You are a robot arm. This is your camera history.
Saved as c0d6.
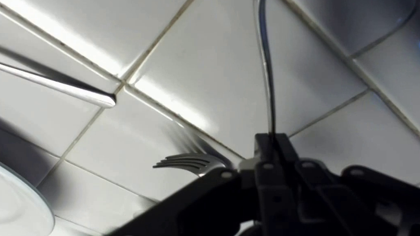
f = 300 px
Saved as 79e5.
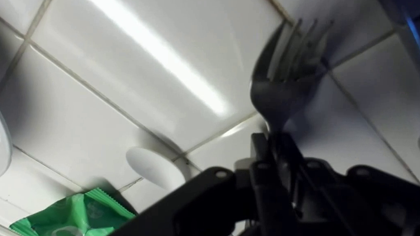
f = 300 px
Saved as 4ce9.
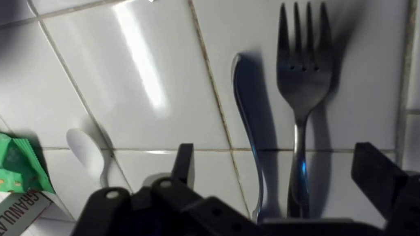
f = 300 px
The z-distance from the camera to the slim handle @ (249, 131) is 192 mm.
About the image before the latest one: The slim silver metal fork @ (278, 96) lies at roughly 139 mm from the camera.
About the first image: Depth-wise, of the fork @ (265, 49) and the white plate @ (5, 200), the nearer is the fork.
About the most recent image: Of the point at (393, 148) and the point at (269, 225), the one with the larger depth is the point at (393, 148).
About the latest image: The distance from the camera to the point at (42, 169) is 308 mm.
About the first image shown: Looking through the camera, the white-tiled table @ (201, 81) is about 181 mm away.
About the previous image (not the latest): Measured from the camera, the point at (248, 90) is 153 mm away.
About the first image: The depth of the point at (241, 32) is 156 mm.
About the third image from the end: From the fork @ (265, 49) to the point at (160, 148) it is 116 mm.
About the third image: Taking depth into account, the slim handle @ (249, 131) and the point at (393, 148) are 83 mm apart.
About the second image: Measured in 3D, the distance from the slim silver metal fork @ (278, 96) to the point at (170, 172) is 100 mm.
